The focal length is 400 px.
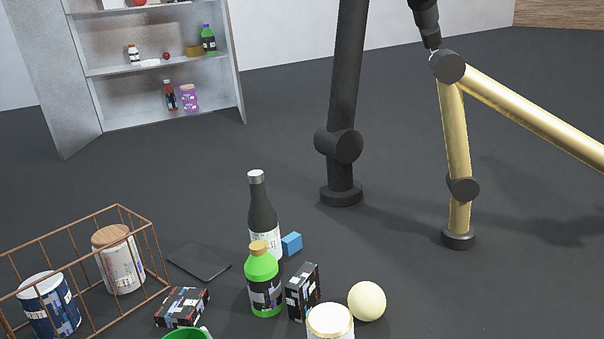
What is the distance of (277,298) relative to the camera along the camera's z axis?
725 millimetres

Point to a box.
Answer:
[182, 307]

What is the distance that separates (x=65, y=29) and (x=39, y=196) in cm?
78.6

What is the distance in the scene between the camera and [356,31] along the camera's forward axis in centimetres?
93.0

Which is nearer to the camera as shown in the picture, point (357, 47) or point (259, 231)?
point (259, 231)

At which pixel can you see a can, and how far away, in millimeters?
(54, 304), 698 millimeters

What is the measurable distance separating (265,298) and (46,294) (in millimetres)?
376

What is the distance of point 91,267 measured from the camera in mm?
921

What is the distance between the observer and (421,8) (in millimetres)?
917

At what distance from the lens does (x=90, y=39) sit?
1943mm

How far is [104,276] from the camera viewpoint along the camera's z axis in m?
0.80

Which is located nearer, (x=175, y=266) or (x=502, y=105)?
(x=502, y=105)

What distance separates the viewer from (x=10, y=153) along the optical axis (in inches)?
69.44

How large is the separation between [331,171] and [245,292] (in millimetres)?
401

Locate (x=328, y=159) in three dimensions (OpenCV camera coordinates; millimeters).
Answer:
(70, -27, 1044)

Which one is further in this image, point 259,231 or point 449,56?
point 259,231

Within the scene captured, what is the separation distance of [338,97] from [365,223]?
1.044 feet

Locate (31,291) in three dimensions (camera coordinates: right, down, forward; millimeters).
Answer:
(-465, 210, 685)

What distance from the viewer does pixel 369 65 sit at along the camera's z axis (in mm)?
2831

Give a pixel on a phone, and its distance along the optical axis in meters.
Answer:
[199, 262], 0.885 meters
